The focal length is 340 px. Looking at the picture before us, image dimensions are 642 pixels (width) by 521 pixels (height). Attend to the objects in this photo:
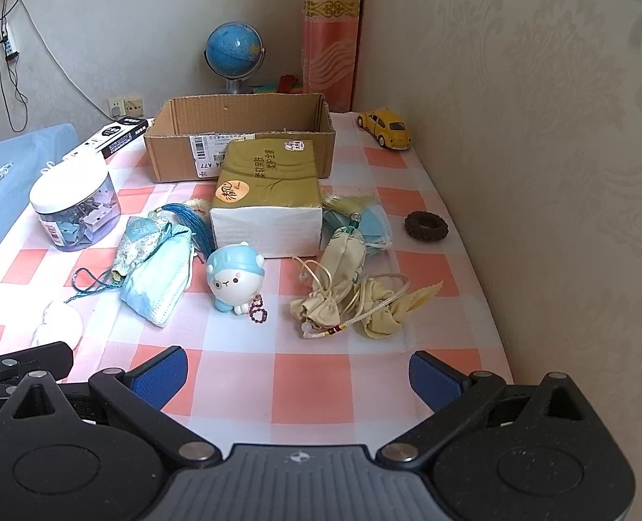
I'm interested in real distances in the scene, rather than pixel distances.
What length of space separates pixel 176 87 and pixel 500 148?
135.1cm

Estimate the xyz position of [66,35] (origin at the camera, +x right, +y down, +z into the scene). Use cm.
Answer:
(-104.7, -97.3, 91.4)

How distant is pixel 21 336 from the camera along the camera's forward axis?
229 millimetres

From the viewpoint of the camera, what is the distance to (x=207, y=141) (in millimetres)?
363

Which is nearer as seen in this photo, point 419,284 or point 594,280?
point 594,280

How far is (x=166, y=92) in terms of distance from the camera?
121.9 cm

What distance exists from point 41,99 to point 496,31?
1767 mm

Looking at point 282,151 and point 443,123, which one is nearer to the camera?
point 282,151

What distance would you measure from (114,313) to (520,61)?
1.397ft

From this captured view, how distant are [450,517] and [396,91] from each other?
0.660m

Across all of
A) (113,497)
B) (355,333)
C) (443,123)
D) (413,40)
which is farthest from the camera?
(413,40)

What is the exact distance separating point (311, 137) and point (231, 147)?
91 millimetres

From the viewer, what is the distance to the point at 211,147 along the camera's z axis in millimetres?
369

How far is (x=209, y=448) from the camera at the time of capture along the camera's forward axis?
2.15 inches

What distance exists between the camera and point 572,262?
7.85 inches

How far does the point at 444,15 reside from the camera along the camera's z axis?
13.95 inches

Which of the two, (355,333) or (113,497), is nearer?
(113,497)

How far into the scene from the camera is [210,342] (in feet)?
0.825

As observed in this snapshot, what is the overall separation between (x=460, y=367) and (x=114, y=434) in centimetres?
25.2

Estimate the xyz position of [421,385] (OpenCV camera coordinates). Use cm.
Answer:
(3.8, 4.6, 11.8)

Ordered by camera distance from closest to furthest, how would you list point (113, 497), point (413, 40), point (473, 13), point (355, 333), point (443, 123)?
1. point (113, 497)
2. point (355, 333)
3. point (473, 13)
4. point (443, 123)
5. point (413, 40)

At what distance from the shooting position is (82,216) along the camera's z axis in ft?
0.966

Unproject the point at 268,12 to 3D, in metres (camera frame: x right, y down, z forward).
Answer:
(-0.180, -0.946, 1.050)
